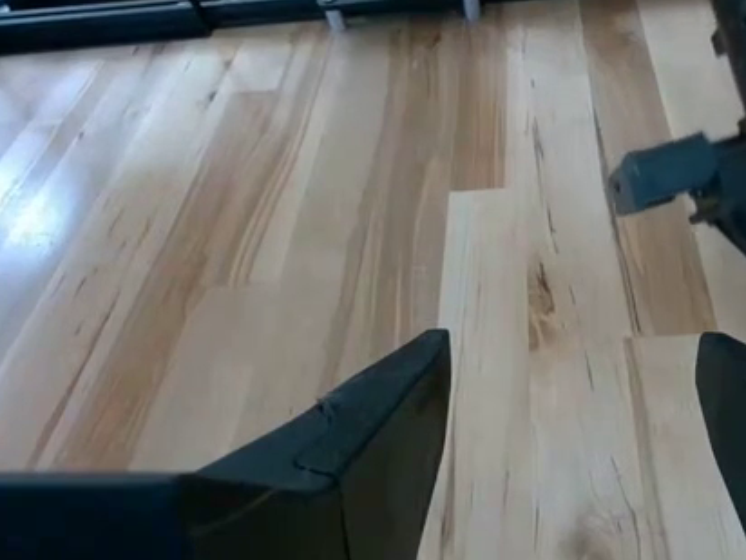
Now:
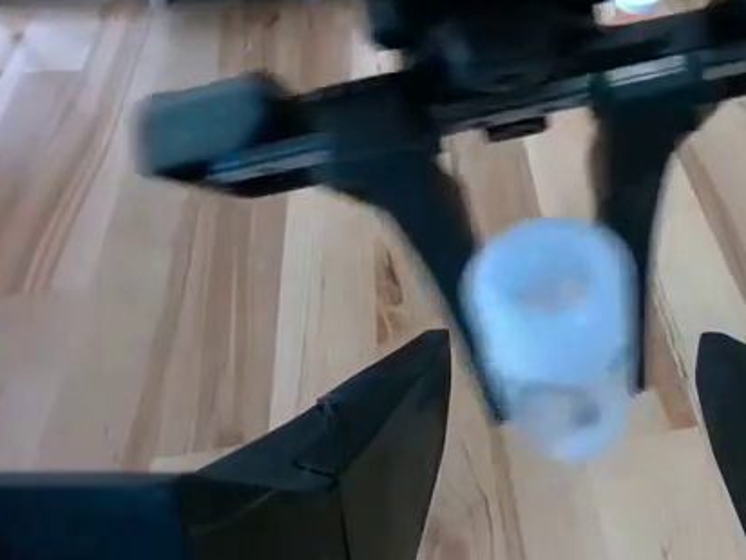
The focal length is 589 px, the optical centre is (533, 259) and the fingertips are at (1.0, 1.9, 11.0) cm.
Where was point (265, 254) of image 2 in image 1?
[426, 260]
